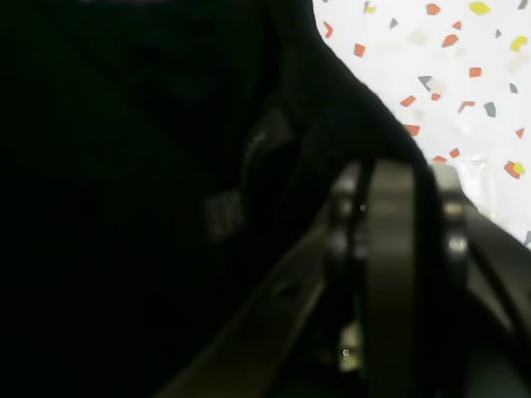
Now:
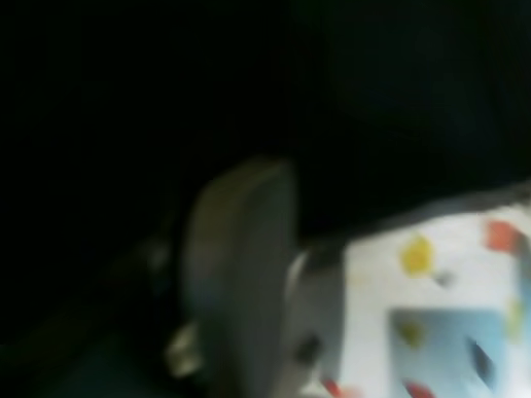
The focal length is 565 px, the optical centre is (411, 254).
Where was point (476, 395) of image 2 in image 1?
hidden
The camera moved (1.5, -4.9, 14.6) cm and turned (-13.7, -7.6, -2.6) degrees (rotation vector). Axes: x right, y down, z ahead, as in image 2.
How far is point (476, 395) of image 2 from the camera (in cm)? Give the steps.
Same point in image 1: hidden, so can't triangulate
Depth by eye ≈ 17.3 cm
